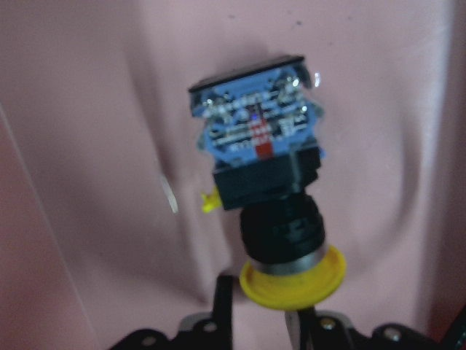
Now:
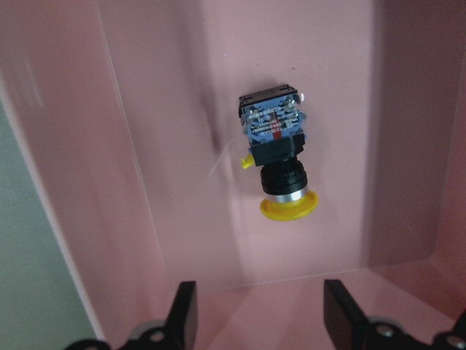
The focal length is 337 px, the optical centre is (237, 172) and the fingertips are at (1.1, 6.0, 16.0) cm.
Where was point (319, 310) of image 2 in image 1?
out of view
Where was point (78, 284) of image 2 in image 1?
out of view
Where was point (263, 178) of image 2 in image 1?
[243, 231]
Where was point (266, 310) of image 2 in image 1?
out of view
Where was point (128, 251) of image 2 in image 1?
out of view
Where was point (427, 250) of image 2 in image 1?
out of view
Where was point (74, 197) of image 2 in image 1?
out of view
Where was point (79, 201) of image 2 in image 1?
out of view
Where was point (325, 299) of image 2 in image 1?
out of view
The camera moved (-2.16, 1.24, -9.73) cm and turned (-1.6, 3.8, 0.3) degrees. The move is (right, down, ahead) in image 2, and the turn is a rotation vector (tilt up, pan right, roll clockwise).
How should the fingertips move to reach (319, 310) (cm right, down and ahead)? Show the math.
In image 1: out of view, so can't triangulate
Depth by eye ≈ 25.2 cm
Right of the camera = (x − centre x) × depth / focal length = (319 − 237) × 25.2 / 337 = 6.1 cm
Down from the camera = (y − centre y) × depth / focal length = (310 − 172) × 25.2 / 337 = 10.3 cm
From the fingertips = (right, down, depth) − fingertips = (6.1, 10.3, 25.2) − (1.1, 6.0, 16.0) = (5.0, 4.3, 9.2) cm
Between the fingers? no
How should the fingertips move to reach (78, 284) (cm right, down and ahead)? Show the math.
In image 1: out of view, so can't triangulate
Depth by eye ≈ 14.4 cm
Right of the camera = (x − centre x) × depth / focal length = (78 − 237) × 14.4 / 337 = -6.8 cm
Down from the camera = (y − centre y) × depth / focal length = (284 − 172) × 14.4 / 337 = 4.8 cm
From the fingertips = (right, down, depth) − fingertips = (-6.8, 4.8, 14.4) − (1.1, 6.0, 16.0) = (-7.9, -1.2, -1.6) cm
Between the fingers? no
